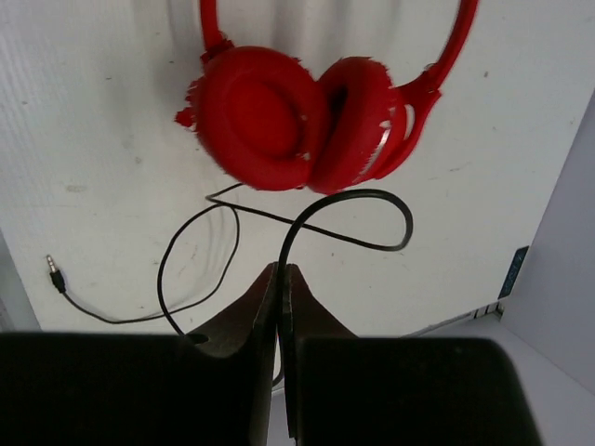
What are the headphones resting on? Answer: A pale, flat surface
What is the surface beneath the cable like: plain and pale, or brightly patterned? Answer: Plain and pale
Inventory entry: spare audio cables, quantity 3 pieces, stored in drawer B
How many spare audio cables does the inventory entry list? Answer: The entry lists 3 pieces.
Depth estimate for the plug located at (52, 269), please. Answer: 0.304 metres
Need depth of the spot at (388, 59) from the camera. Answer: 0.345 metres
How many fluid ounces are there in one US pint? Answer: 16 fluid ounces
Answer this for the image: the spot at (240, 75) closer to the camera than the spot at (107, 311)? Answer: Yes
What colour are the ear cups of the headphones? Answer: Red
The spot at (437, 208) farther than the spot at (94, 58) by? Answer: 0.221 metres
